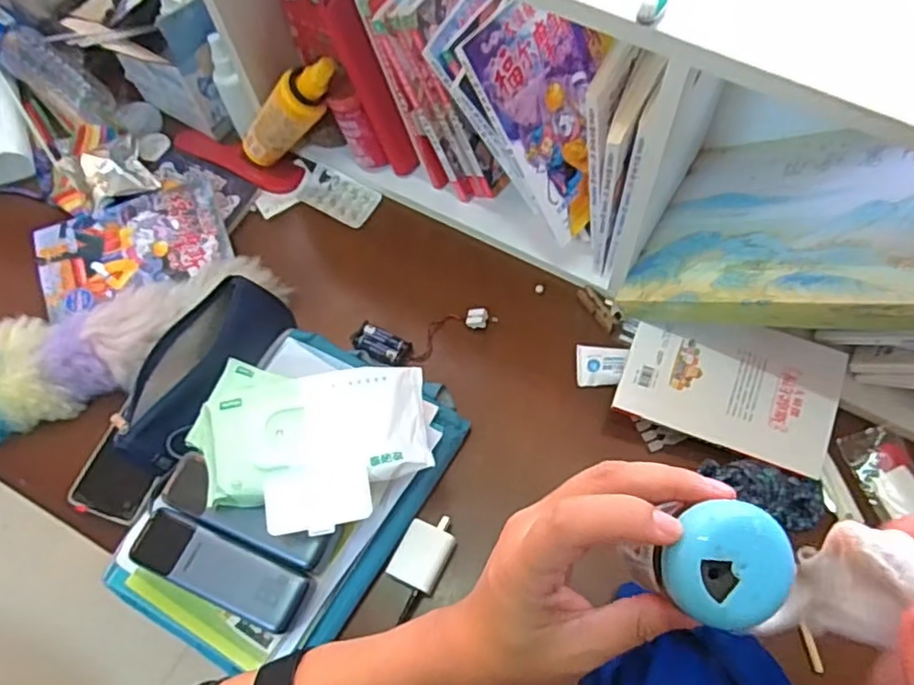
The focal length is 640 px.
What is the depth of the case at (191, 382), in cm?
62.9
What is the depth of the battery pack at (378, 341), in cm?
69.7
